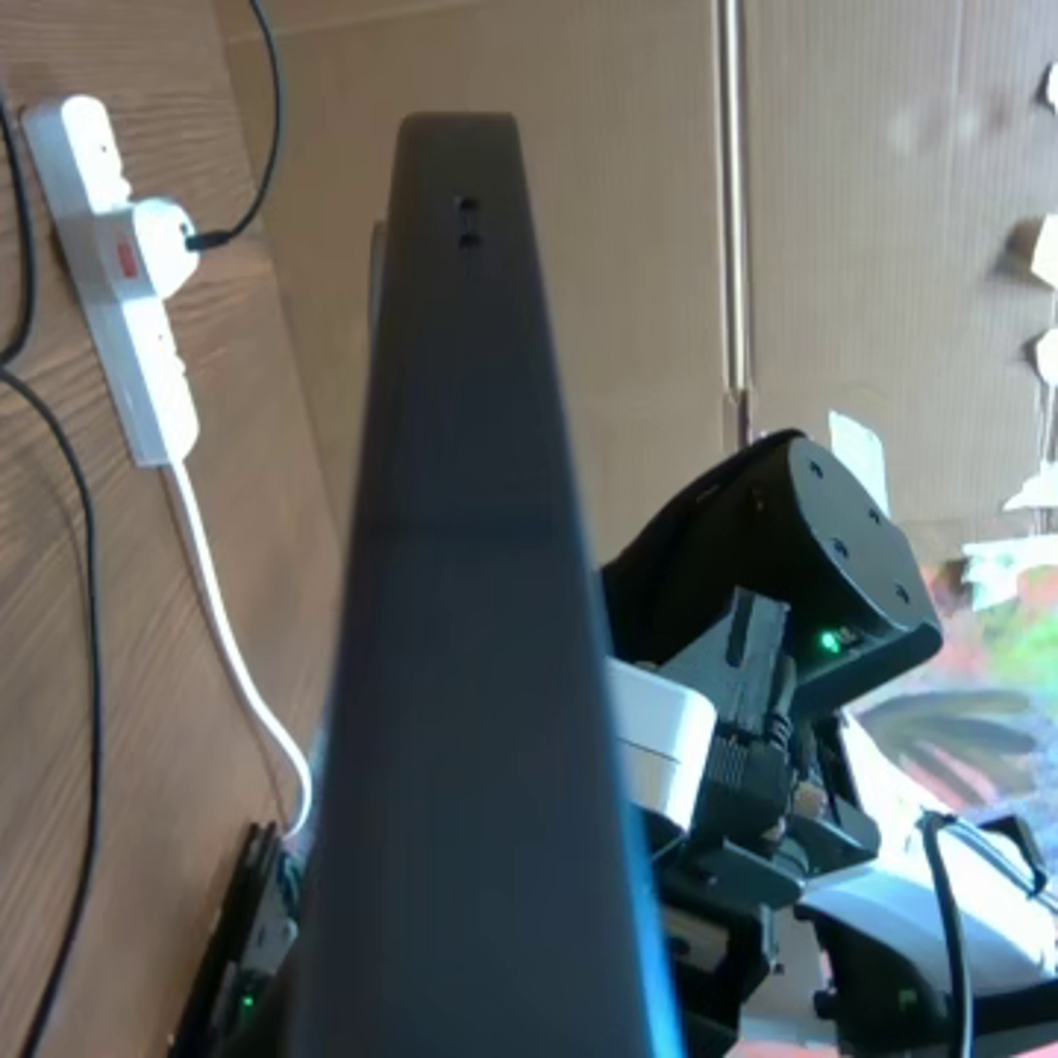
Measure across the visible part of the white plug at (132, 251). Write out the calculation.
True size ≈ 20.5 cm
Opposite edges: (81, 97), (196, 443)
Apparent size = √((196 - 81)² + (443 - 97)²) = 365 px
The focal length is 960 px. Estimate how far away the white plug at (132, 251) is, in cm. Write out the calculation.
Distance = focal length · true size / apparent size = 960 · 20.5 / 365 = 53.9 cm
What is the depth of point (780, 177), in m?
0.859
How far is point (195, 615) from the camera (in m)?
0.644
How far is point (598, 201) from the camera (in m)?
0.874
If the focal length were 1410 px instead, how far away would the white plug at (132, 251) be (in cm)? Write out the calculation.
Distance = focal length · true size / apparent size = 1410 · 20.5 / 365 = 79.2 cm
